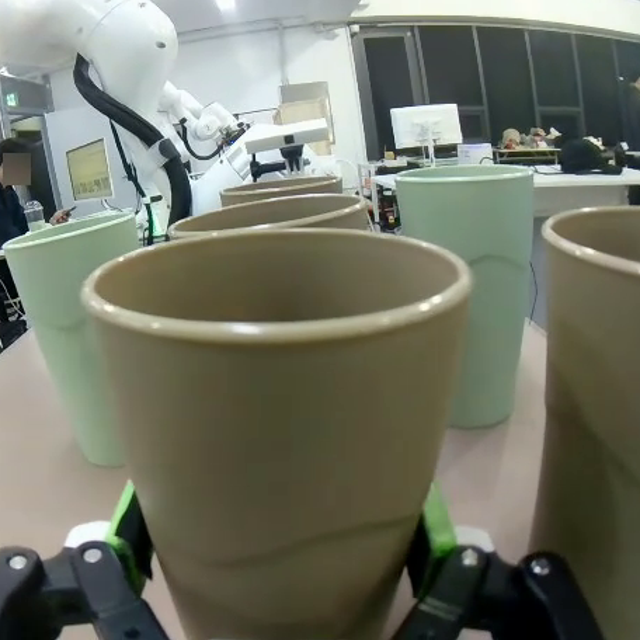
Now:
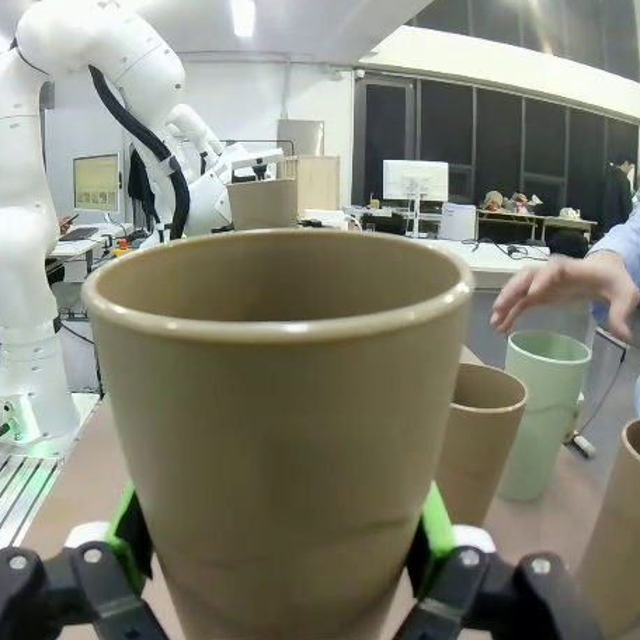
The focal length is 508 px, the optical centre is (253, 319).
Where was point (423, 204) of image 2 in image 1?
[437, 149]
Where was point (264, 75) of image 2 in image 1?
[258, 43]
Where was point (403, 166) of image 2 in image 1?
[411, 112]
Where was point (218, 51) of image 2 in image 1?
[207, 28]
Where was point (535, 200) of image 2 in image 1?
[553, 132]
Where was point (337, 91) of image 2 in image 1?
[335, 50]
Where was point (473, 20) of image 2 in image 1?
out of view
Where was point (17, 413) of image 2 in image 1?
out of view
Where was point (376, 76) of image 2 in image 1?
[372, 29]
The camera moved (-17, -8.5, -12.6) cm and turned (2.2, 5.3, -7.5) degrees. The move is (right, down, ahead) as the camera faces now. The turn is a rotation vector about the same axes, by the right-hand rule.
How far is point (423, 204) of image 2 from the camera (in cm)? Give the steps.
Match in image 1: (437, 149)
Lens distortion: too large to triangulate
Depth ≈ 499.8 cm
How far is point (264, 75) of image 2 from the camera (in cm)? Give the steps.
Match in image 1: (258, 43)
Lens distortion: too large to triangulate
Depth ≈ 555.0 cm
